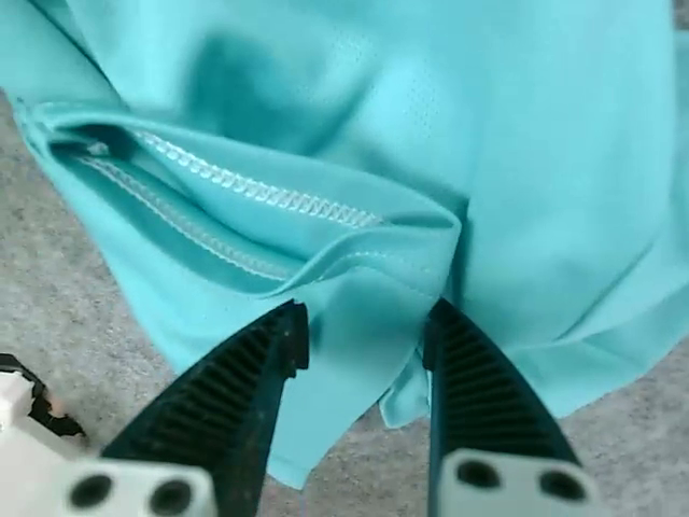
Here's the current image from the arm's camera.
Identify whichever of point (123, 309) and point (537, 83) lies farther from the camera.
A: point (537, 83) B: point (123, 309)
B: point (123, 309)
What's the distance to point (111, 405) from the camera position?
A: 23 centimeters B: 44 centimeters C: 84 centimeters
A: 23 centimeters
Point (635, 349) to point (123, 309), how far?
A: 18 centimeters B: 34 centimeters C: 121 centimeters D: 64 centimeters
A: 18 centimeters
Answer this for the image: point (635, 349) closer to the camera than point (289, 31)?
A: Yes B: No
B: No
Find the depth of point (262, 298).
A: 24 centimeters B: 78 centimeters C: 13 centimeters D: 43 centimeters
C: 13 centimeters
How distant is point (262, 298) from point (537, 83)?
A: 5 centimeters B: 9 centimeters
B: 9 centimeters
